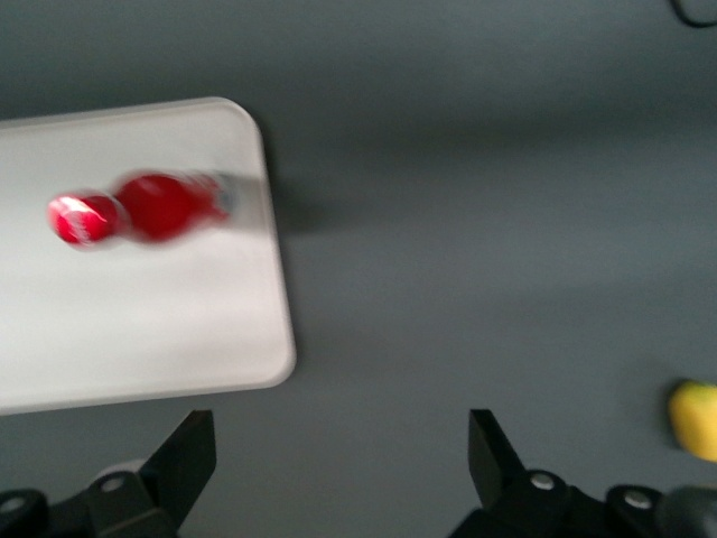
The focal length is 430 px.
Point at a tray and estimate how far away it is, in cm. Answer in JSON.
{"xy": [133, 324], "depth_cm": 41.1}
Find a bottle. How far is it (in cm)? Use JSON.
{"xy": [145, 207], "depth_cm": 26.2}
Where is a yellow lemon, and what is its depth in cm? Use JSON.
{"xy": [695, 417], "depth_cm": 40.5}
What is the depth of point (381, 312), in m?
0.412
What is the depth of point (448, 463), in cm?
44.6
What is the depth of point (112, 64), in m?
0.365
